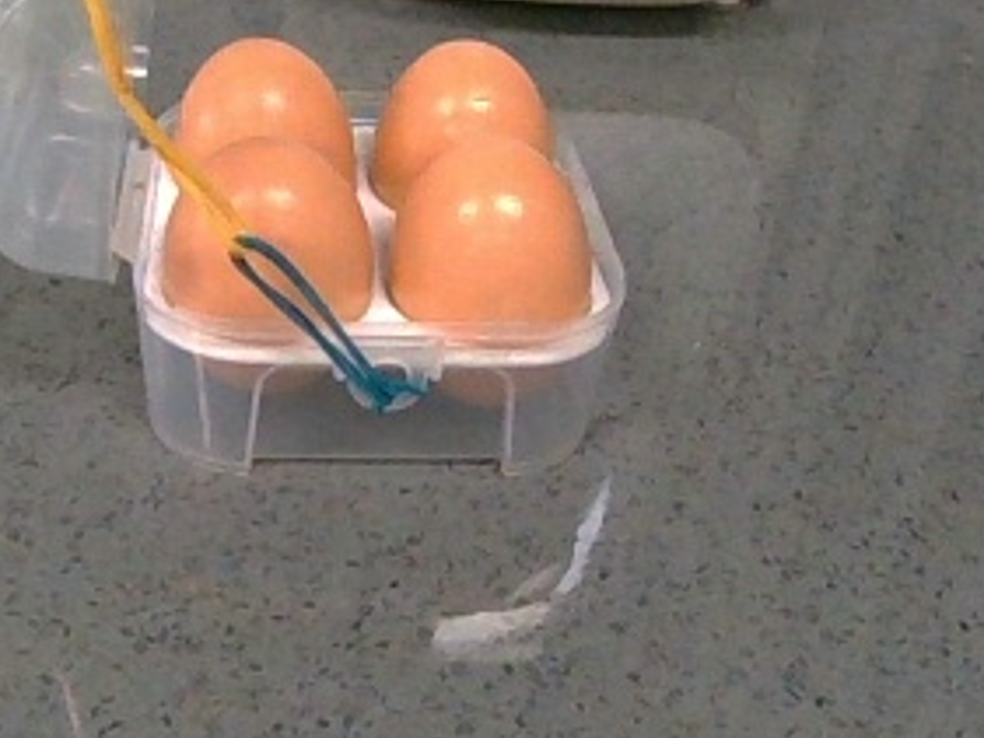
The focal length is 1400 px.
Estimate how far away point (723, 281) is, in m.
0.36
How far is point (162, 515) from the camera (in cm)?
27.7
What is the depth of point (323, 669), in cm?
24.6
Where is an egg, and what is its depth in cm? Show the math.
Location: (460, 92)
Edge pixels: (375, 143), (532, 84)
Apparent size = √((532 - 375)² + (143 - 84)²) = 168 px
Physical size ≈ 3.8 cm
Distance from the camera = focal length · physical size / apparent size = 1400 · 3.8 / 168 = 31.7 cm
